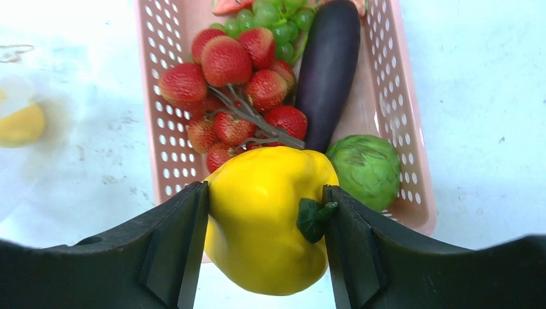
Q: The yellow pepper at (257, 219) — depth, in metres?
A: about 0.120 metres
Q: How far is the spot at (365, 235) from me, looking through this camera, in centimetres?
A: about 8.1 centimetres
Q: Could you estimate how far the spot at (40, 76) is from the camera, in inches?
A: about 14.0 inches
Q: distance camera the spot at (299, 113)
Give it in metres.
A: about 0.239 metres
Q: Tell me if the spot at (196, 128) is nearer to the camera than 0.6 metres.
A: yes
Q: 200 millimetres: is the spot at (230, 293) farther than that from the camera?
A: yes
